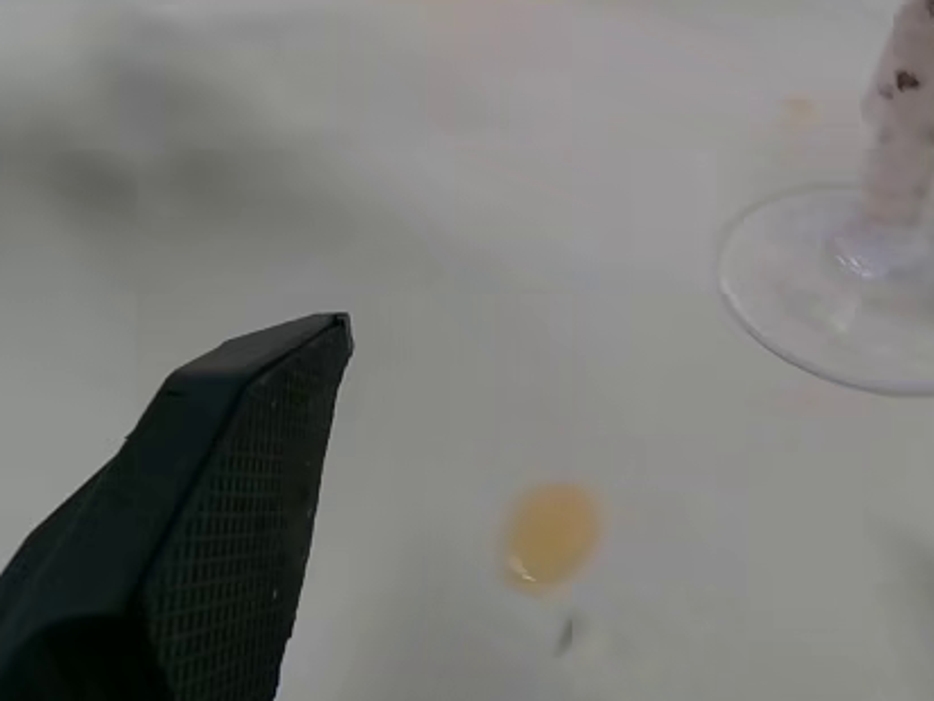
How far away from the viewer does the small orange drop sit?
Answer: The estimated depth of the small orange drop from the camera is 6.3 inches.
What's the small orange drop's width?
Answer: The estimated width of the small orange drop is 0.6 inches.
